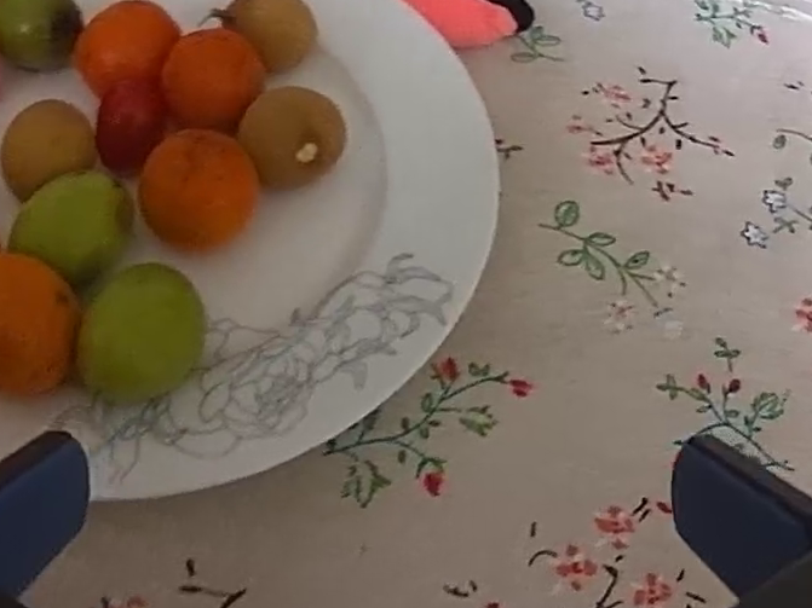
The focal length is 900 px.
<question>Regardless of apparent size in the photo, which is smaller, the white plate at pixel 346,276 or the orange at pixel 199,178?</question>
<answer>orange</answer>
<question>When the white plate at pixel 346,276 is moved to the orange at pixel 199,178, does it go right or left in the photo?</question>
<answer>left</answer>
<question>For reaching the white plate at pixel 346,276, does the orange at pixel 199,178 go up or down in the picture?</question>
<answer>down</answer>
